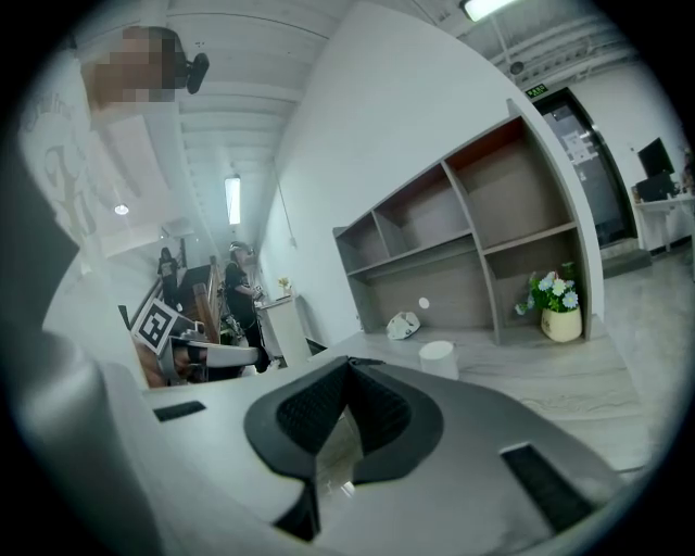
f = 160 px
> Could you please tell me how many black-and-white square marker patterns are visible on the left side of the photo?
There is one black-and-white square marker pattern visible.
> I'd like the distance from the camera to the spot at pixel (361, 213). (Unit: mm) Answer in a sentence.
The camera is separated from the spot at pixel (361, 213) by 907 millimetres.
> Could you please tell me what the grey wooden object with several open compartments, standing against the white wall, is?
A shelving unit.
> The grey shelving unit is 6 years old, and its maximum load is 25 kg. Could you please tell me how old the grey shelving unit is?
The grey shelving unit is 6 years old.
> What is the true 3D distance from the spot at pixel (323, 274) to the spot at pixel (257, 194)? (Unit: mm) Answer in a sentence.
A straight line from the spot at pixel (323, 274) to the spot at pixel (257, 194) would be 2283 millimetres long.
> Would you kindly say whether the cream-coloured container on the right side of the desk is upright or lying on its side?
The cream-coloured container is standing upright.
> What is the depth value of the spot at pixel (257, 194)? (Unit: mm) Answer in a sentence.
The spot at pixel (257, 194) sits 2564 millimetres from the camera.
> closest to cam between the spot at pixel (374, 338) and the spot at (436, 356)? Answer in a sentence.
Between the spot at pixel (374, 338) and the spot at (436, 356), the one more in the foreground is the spot at (436, 356).
